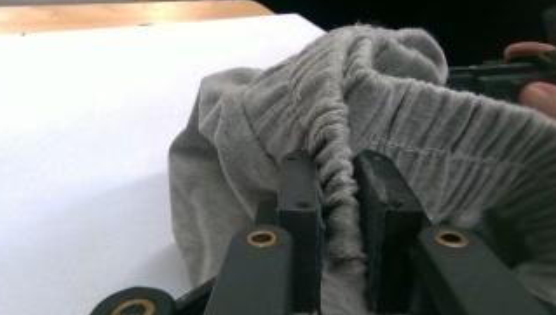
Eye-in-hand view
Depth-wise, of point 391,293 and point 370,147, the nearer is point 391,293.
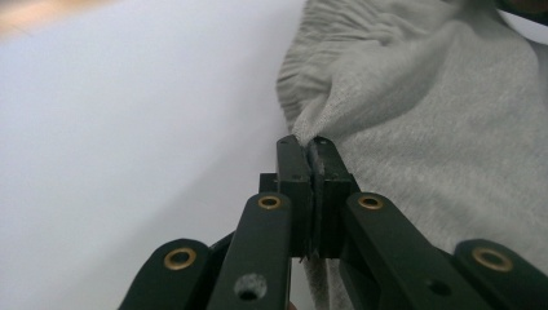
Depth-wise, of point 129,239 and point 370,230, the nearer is point 370,230.
